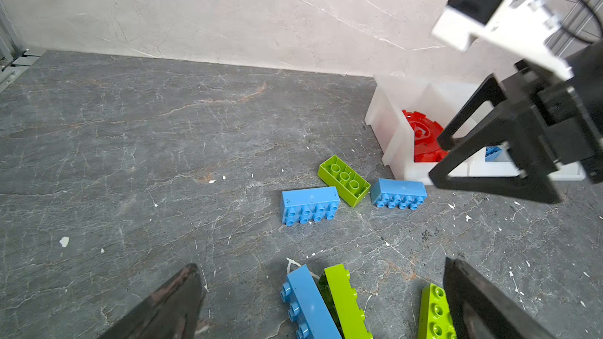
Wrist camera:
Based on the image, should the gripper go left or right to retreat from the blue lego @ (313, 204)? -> right
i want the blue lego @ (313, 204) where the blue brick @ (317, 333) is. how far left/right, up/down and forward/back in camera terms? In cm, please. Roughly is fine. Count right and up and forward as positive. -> (+1, -7, -8)
